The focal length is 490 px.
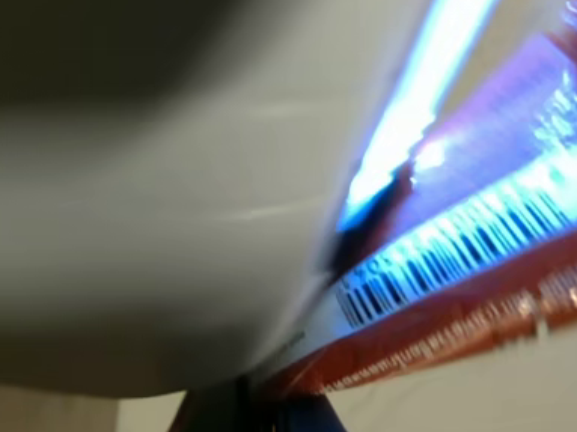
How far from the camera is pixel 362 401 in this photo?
0.280 metres

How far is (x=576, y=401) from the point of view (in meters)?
0.257

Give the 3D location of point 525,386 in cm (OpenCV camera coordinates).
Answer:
(11.7, 8.4, 25.5)

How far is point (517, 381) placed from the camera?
0.834ft

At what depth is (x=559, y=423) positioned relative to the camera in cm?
27.0

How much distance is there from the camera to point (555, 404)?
0.261 metres

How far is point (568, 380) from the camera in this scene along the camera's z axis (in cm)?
24.9

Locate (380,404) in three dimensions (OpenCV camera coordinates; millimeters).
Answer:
(50, 104, 280)

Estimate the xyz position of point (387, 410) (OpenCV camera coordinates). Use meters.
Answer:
(0.055, 0.108, 0.282)

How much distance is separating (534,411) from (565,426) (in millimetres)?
20

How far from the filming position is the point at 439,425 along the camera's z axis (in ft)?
0.933

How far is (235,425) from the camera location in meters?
0.064

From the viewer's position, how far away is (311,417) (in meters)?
0.064
